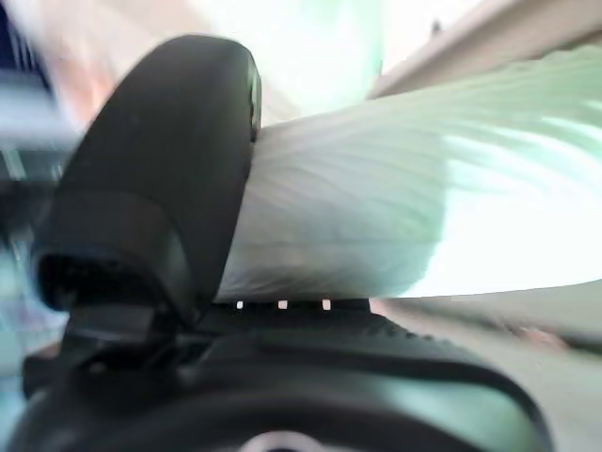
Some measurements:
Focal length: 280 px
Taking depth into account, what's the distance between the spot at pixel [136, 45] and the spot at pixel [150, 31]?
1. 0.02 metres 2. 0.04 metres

1

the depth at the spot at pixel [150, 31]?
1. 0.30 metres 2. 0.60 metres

1

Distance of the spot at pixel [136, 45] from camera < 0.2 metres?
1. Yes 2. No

2

